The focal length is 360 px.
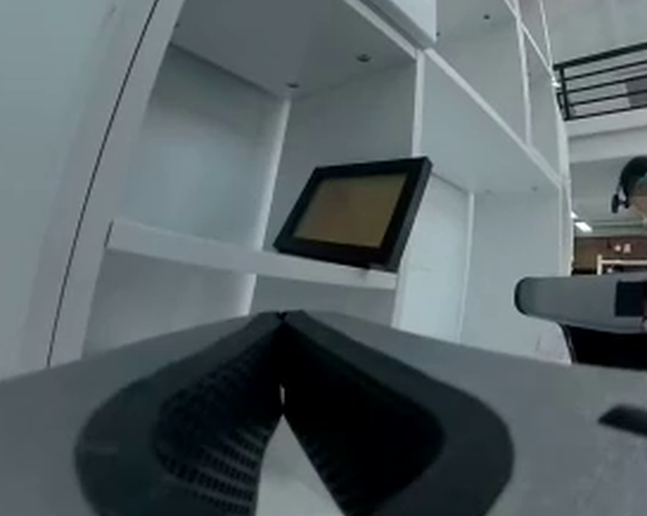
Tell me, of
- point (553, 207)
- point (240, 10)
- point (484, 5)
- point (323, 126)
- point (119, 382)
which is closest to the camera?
point (119, 382)

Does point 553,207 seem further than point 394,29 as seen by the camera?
Yes

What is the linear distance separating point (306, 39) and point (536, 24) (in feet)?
3.054

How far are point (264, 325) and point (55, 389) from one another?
5.8 cm

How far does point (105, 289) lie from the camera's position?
0.382 meters

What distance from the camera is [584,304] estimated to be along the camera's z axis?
0.629ft

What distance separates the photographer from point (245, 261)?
0.750ft

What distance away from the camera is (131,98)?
0.161m

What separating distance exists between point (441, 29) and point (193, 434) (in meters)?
0.907

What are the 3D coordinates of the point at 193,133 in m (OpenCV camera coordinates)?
(-0.168, -0.155, 0.421)

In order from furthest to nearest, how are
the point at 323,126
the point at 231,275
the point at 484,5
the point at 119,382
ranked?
the point at 484,5 > the point at 231,275 > the point at 323,126 > the point at 119,382

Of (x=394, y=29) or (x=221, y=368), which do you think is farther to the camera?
(x=394, y=29)

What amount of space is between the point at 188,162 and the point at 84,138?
28.7 cm

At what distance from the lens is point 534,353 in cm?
84.0

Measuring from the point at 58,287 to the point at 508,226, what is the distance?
101.2 centimetres

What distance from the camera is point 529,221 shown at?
35.59 inches

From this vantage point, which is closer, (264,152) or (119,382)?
(119,382)

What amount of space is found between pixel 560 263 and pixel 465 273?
24.9 cm

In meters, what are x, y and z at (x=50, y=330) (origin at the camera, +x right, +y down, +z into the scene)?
(-0.133, 0.045, 0.157)

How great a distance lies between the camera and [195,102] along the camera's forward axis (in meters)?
0.414

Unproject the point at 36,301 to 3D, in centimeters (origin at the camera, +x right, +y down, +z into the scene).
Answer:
(-13.7, 3.1, 14.9)

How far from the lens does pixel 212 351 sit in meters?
0.093

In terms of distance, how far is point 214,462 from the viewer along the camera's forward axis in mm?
88
